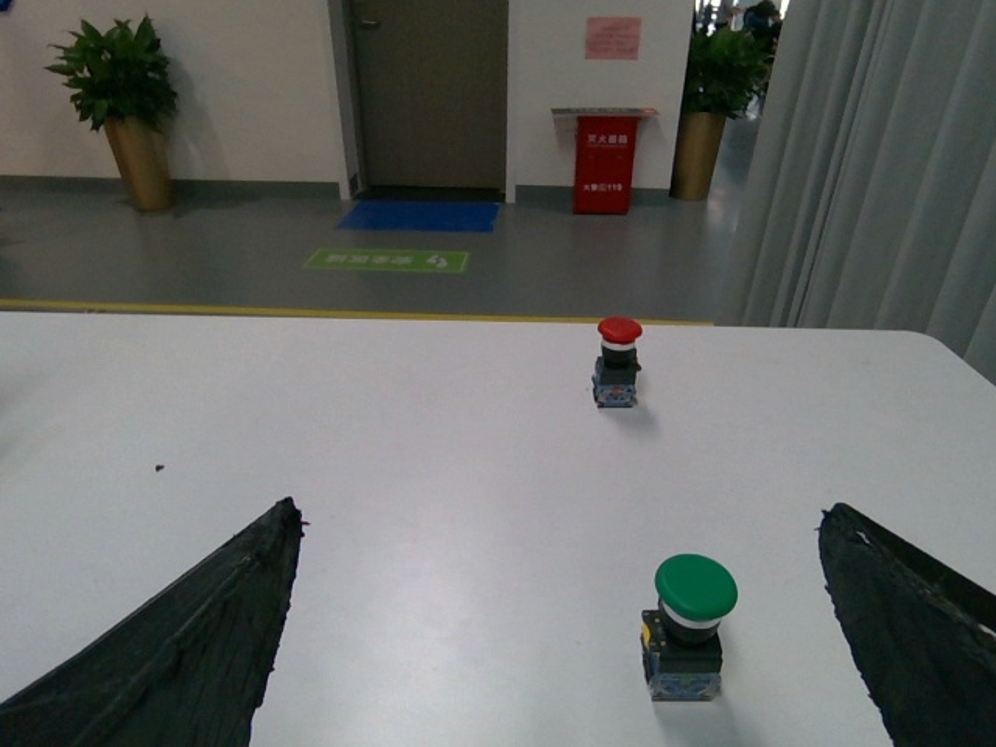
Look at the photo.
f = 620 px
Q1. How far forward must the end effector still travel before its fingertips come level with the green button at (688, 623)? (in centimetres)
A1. About 11.4 centimetres

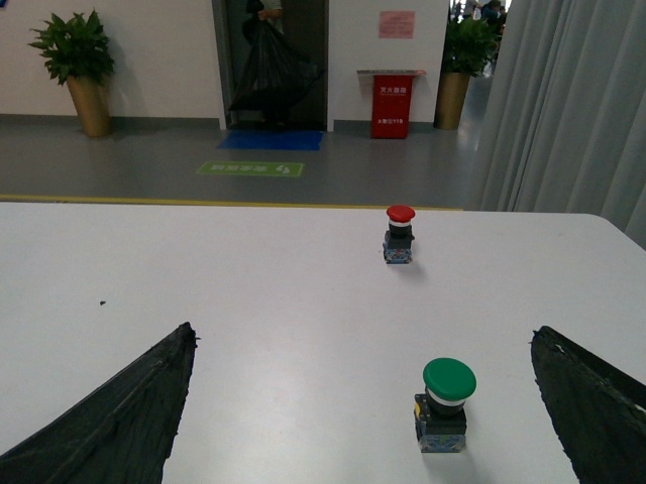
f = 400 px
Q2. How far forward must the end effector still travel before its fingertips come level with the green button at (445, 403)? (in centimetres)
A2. About 11.5 centimetres

